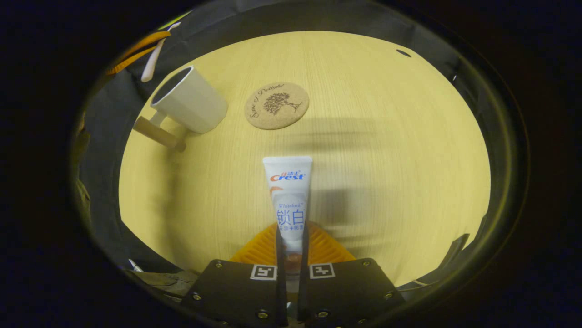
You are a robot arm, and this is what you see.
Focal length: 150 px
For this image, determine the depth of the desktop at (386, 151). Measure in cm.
15.6 cm
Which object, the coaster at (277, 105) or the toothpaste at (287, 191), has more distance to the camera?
the coaster
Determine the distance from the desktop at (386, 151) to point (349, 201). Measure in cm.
8.6 cm
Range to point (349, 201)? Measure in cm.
15.7 cm
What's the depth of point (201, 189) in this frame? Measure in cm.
20.2 cm
